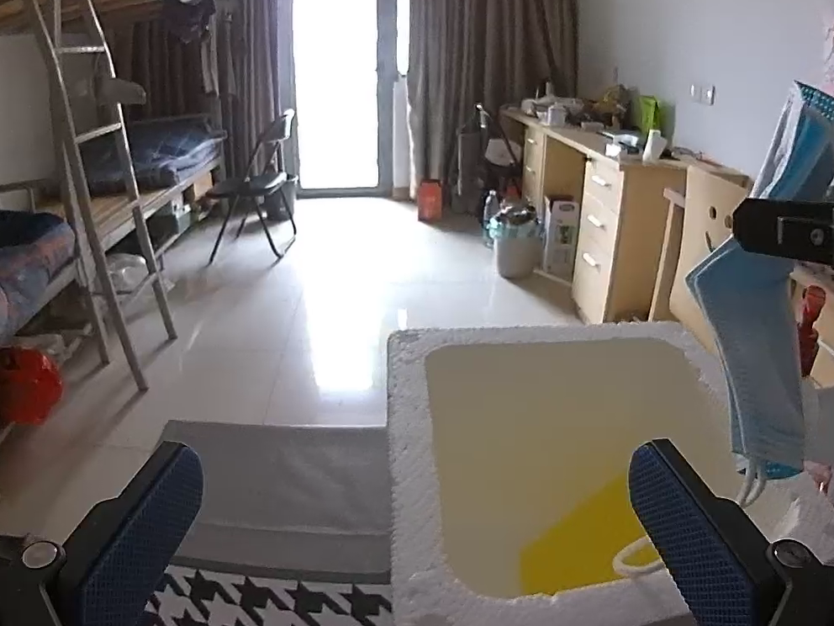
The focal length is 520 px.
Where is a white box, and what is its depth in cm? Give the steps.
Position in the image: (562, 214)
Opposite edges: (557, 277), (564, 198)
Size in the image = sqrt((564 - 557)^2 + (277 - 198)^2) = 79 px
True size: about 37.7 cm
Distance from the camera = focal length * true size / size in the image = 520 * 37.7 / 79 = 248.2 cm
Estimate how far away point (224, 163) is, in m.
3.184
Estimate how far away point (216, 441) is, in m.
0.397
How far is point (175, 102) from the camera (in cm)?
309.7
